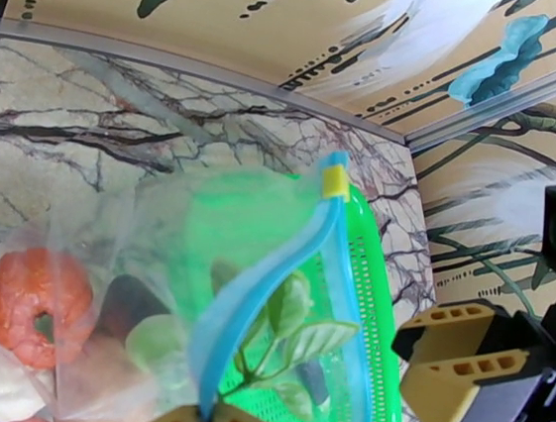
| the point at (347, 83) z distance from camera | 60.7 cm |
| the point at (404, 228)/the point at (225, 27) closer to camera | The point at (225, 27) |
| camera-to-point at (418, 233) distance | 73.4 cm |
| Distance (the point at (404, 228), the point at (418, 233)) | 5.0 cm |
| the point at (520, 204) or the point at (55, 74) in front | The point at (55, 74) |
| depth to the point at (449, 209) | 82.7 cm |
